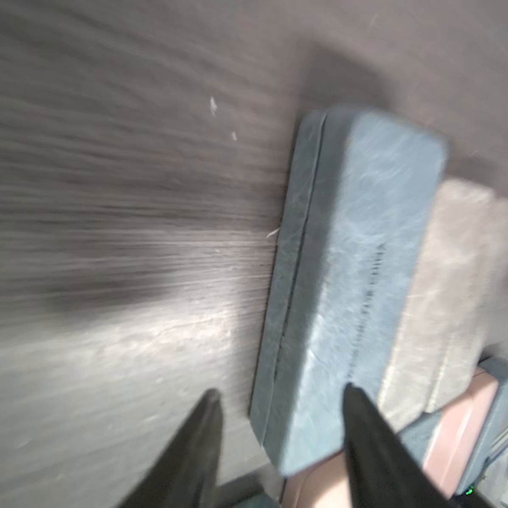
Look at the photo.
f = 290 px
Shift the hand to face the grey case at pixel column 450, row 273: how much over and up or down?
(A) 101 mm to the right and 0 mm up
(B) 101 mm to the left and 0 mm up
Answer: (A) 101 mm to the right and 0 mm up
